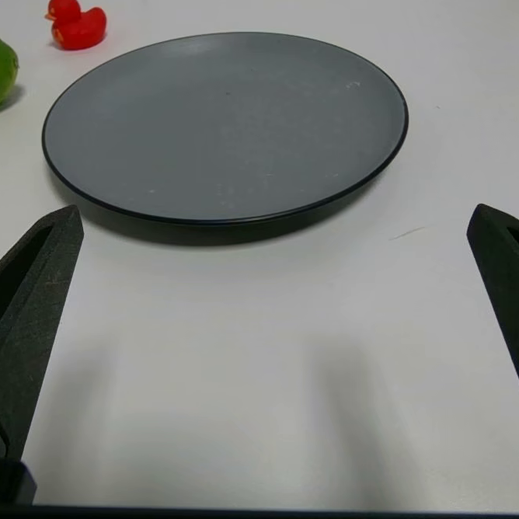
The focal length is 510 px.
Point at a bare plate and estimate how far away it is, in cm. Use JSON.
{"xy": [228, 127], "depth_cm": 32.9}
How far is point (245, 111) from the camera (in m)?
0.34
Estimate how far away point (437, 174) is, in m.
0.29
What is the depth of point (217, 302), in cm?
22.8
